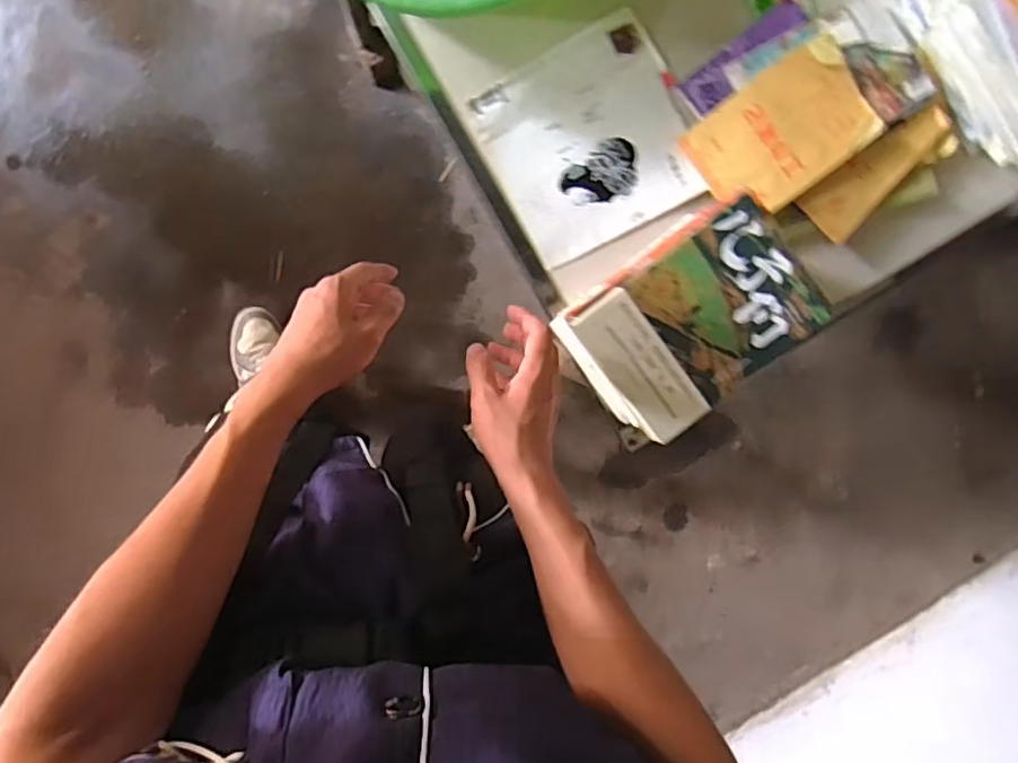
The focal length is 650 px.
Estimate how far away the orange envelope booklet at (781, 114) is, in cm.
70.6
